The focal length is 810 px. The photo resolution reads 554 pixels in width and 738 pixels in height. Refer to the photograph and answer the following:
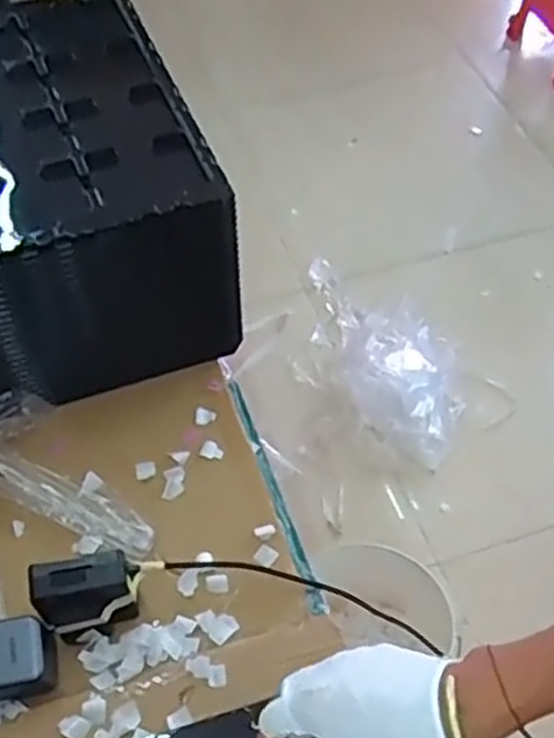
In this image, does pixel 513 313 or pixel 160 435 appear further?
pixel 513 313

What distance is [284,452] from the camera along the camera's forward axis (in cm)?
174.1

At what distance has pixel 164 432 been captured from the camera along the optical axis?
81.6cm

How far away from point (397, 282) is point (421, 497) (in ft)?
2.03

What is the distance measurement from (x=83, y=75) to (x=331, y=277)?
127.6 centimetres

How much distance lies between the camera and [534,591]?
1557 millimetres

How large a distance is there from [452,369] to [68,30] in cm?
115.8

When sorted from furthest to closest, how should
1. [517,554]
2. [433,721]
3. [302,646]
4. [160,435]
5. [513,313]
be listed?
[513,313] → [517,554] → [160,435] → [302,646] → [433,721]

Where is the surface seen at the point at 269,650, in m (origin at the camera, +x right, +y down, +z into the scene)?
(-0.006, 0.239, 0.660)

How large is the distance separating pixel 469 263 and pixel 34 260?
158.7cm

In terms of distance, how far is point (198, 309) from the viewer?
829 millimetres

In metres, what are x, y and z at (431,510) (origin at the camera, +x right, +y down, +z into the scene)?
(0.326, 0.300, 1.673)

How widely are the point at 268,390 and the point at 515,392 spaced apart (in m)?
0.68

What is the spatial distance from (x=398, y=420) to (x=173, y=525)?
0.99 meters

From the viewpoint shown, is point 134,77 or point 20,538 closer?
point 20,538

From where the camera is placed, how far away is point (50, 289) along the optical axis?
739 mm

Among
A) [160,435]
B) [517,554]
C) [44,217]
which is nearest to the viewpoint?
[44,217]

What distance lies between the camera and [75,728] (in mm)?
610

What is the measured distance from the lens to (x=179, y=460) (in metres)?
0.79

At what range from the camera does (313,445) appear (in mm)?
1753

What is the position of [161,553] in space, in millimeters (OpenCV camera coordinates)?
(-106, 170, 726)

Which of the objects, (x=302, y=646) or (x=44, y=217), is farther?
(x=44, y=217)

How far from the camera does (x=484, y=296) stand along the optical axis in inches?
83.10
